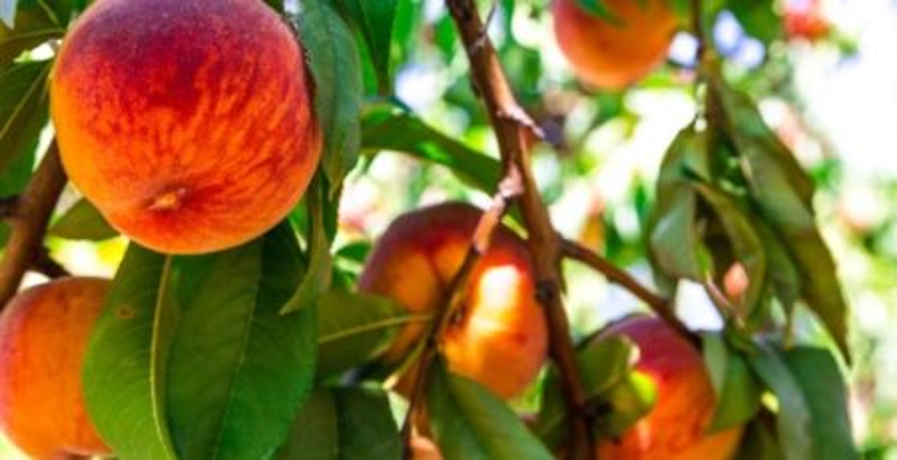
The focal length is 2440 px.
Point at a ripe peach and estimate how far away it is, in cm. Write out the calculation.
Pixel: (489, 303)
Opposite edges: (393, 222), (537, 373)
Apparent size = √((537 - 393)² + (373 - 222)²) = 209 px
Real size ≈ 7.5 cm
Depth = focal length × real size / apparent size = 2440 × 7.5 / 209 = 87.6 cm
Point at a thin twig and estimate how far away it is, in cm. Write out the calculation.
Pixel: (626, 283)
Opposite edges: (565, 239), (692, 335)
Apparent size = √((692 - 565)² + (335 - 239)²) = 159 px
Real size ≈ 5.8 cm
Depth = focal length × real size / apparent size = 2440 × 5.8 / 159 = 89.0 cm
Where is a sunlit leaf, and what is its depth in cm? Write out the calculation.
Pixel: (425, 144)
Opposite edges: (363, 116), (499, 176)
Apparent size = √((499 - 363)² + (176 - 116)²) = 149 px
Real size ≈ 5.2 cm
Depth = focal length × real size / apparent size = 2440 × 5.2 / 149 = 85.2 cm
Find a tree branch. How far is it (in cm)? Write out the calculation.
Pixel: (457, 297)
Opposite edges: (405, 457), (511, 170)
Apparent size = √((511 - 405)² + (457 - 170)²) = 306 px
Real size ≈ 10.4 cm
Depth = focal length × real size / apparent size = 2440 × 10.4 / 306 = 82.9 cm
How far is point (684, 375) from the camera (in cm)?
90.3
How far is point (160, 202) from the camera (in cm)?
66.2
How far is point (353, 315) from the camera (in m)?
0.810
